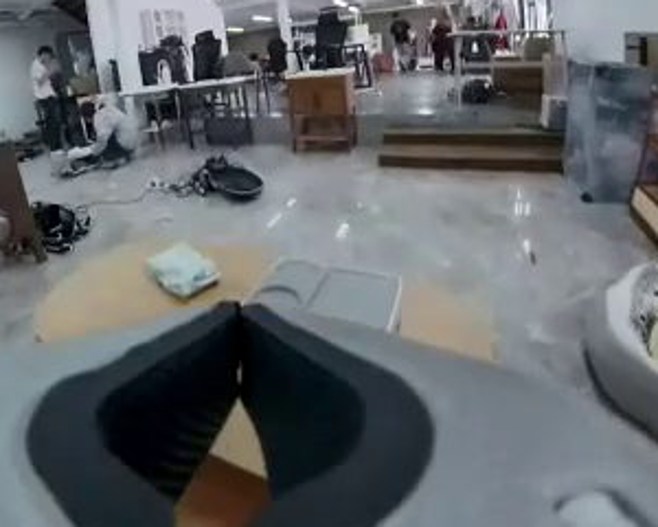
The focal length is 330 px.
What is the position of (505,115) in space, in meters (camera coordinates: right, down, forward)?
(1.804, -1.295, 3.030)

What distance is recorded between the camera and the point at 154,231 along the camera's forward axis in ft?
6.445

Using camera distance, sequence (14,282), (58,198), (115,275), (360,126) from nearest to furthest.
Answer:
(115,275) → (14,282) → (58,198) → (360,126)

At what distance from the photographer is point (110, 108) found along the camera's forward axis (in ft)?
8.969

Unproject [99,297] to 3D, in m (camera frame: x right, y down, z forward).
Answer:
(-0.567, 0.126, 0.753)

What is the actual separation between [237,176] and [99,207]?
119.3 cm

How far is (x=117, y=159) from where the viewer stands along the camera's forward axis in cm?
322.3

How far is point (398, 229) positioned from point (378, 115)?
171.6 cm

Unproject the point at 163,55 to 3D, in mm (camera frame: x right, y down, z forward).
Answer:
(-2123, -2649, 3390)

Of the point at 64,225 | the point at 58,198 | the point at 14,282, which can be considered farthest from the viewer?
the point at 58,198

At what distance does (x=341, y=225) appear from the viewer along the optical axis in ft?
6.590

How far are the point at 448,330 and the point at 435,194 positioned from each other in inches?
69.52

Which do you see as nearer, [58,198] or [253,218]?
[253,218]

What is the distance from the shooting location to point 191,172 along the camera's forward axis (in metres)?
2.893

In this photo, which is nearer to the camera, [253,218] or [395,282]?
[395,282]

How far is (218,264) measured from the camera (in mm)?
898

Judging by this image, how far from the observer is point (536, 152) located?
2507 millimetres

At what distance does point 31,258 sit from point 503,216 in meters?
2.865

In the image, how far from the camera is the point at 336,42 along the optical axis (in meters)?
3.210

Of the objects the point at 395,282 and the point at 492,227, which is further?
the point at 492,227

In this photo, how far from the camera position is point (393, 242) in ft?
6.033

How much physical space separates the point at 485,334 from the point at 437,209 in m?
1.538

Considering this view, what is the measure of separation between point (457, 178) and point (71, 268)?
8.661 feet
